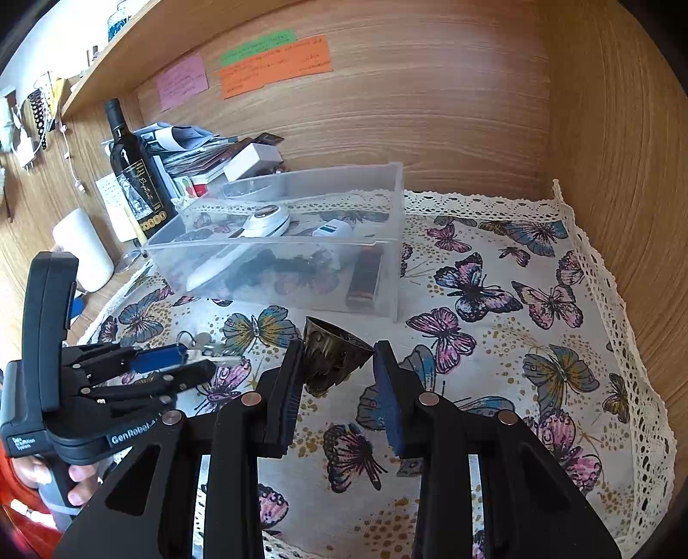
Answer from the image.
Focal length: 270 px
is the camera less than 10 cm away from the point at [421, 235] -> no
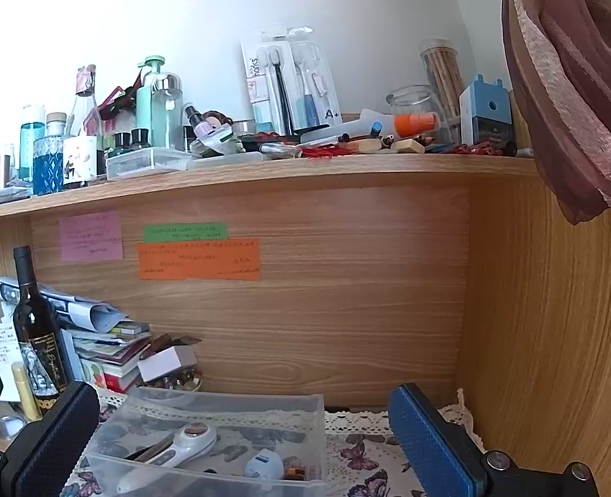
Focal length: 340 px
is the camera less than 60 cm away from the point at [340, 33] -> yes
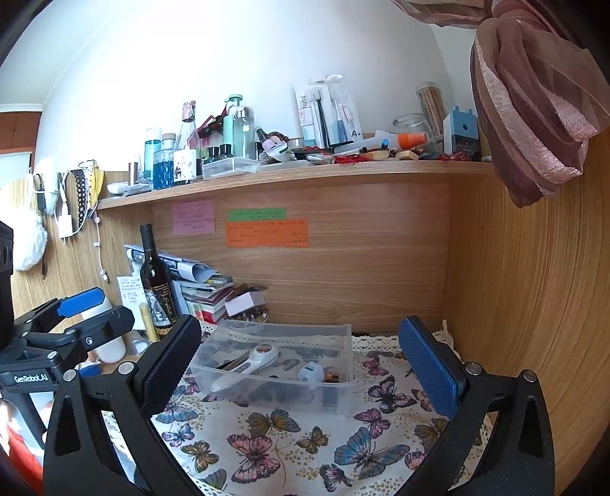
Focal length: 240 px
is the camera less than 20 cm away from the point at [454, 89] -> no
